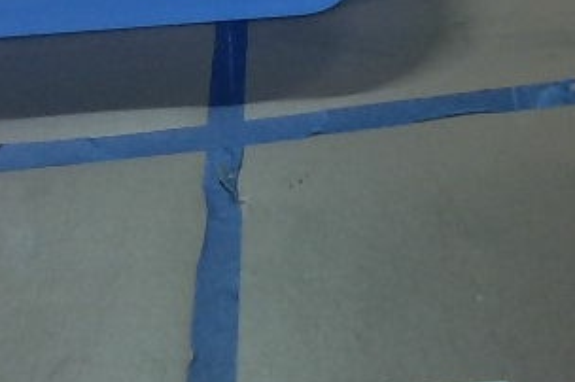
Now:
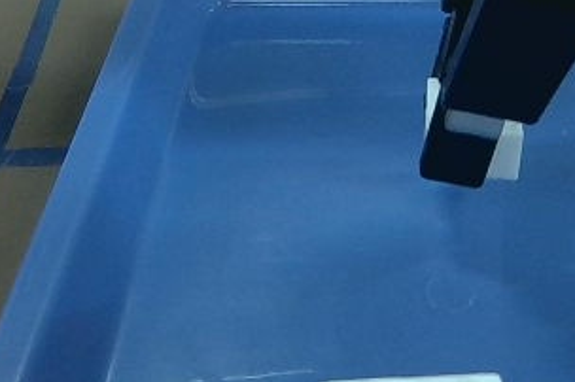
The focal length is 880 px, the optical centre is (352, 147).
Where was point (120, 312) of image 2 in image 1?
out of view
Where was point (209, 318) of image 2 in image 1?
out of view
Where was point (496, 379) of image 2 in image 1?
moved
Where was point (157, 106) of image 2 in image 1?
out of view
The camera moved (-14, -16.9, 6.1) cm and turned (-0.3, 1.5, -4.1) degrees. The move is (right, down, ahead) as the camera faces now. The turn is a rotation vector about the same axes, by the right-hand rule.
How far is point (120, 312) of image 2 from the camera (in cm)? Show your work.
Same point in image 1: out of view, so can't triangulate
Depth by eye ≈ 29.2 cm
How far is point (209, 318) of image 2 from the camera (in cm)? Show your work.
Same point in image 1: out of view, so can't triangulate
Depth by eye ≈ 29.1 cm
